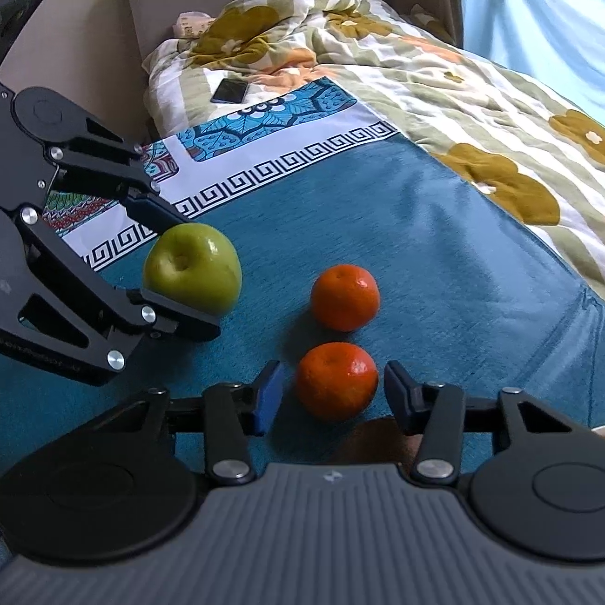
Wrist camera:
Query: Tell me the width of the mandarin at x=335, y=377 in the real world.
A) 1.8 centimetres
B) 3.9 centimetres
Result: B
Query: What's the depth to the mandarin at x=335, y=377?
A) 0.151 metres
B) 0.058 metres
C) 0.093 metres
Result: A
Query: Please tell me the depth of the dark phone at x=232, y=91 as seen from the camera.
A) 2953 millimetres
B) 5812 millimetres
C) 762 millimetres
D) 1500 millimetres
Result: C
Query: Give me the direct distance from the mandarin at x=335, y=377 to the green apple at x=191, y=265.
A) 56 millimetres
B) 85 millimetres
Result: B
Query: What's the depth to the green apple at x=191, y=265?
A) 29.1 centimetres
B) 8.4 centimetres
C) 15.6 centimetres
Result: C
